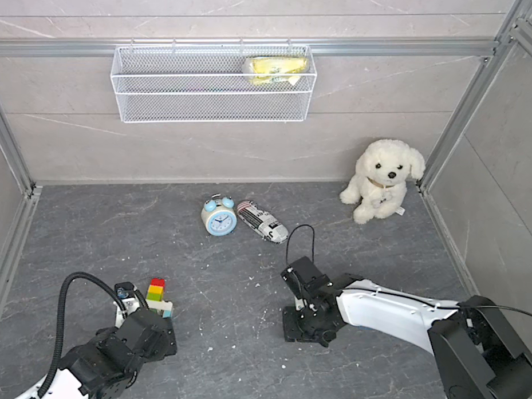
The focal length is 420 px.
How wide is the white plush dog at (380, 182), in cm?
16.9
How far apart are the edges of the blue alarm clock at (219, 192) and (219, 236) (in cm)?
11.7
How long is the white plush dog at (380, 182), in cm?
23.7
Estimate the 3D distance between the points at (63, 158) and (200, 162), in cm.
39.7
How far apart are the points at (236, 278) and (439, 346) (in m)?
0.58
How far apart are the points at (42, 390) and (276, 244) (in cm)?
69.9
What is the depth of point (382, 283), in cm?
101.9
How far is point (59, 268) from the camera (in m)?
1.05
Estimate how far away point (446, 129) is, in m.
1.12
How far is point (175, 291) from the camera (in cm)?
100.0
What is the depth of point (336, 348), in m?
0.92
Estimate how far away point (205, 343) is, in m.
0.92
